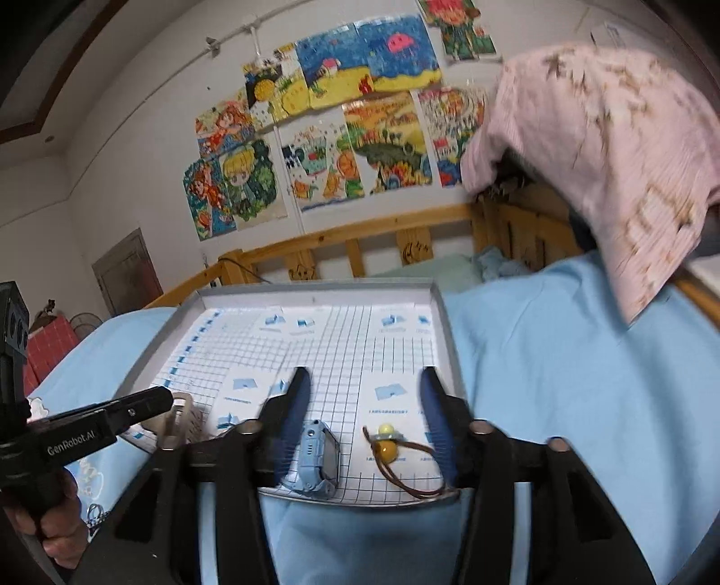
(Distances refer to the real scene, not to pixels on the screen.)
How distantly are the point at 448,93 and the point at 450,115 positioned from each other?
0.293ft

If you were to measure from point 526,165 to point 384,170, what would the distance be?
595 mm

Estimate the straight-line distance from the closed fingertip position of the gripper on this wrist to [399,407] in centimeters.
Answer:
10.1

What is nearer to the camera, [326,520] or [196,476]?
[196,476]

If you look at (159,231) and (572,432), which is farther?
(159,231)

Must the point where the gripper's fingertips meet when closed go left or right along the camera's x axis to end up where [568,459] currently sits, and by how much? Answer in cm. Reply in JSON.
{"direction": "right", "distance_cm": 6.0}

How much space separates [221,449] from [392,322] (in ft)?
0.824

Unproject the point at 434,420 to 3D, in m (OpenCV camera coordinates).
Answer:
(0.026, 0.042, 0.093)

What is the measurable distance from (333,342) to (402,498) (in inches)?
6.86

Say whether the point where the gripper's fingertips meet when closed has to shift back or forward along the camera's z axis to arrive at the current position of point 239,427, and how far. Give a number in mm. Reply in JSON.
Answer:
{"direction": "back", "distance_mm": 55}

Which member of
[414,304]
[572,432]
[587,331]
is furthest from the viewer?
[414,304]

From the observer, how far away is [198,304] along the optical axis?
14.29 inches

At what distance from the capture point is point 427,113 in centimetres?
77.1

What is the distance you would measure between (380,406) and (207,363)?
0.658 ft

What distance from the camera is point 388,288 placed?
0.328 m

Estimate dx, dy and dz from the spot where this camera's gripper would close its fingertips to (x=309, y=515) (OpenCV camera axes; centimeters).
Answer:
(-3.6, 10.6, 1.5)

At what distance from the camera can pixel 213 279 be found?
0.979m

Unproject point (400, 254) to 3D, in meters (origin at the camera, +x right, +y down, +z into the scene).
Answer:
(0.137, -0.178, 0.963)

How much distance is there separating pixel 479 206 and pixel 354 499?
0.915m

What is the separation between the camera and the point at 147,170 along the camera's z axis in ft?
3.289

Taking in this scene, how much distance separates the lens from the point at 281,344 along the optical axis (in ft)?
0.963

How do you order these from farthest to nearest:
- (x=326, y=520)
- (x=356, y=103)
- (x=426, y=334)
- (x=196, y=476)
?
(x=356, y=103) → (x=426, y=334) → (x=326, y=520) → (x=196, y=476)

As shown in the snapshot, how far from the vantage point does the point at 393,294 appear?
0.328 metres

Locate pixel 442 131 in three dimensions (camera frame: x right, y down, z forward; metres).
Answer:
(0.278, -0.596, 0.793)

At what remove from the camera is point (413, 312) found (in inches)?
12.25

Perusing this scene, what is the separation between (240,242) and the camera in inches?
43.33

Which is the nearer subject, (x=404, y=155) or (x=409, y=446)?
(x=409, y=446)
